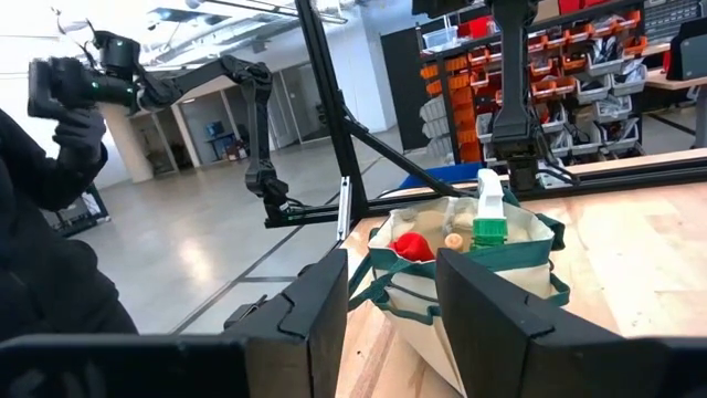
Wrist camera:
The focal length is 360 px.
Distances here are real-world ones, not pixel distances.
The vector from pixel <525, 282> to pixel <135, 125> has a length of 6.6 metres.
The estimated depth of pixel <525, 282> from the camera is 0.3 metres.
Pixel <465, 59> lies at a distance from pixel <673, 137> of about 2.0 metres.
The depth offset of pixel <673, 137> relative to pixel <628, 45> is 1.1 metres.
Seen from the camera, pixel <135, 125> lies at a depth of 5.6 metres.
The image puts pixel <465, 59> at a depth of 2.5 metres.
From the viewpoint of this photo, pixel <231, 274> is 2.9 metres away.
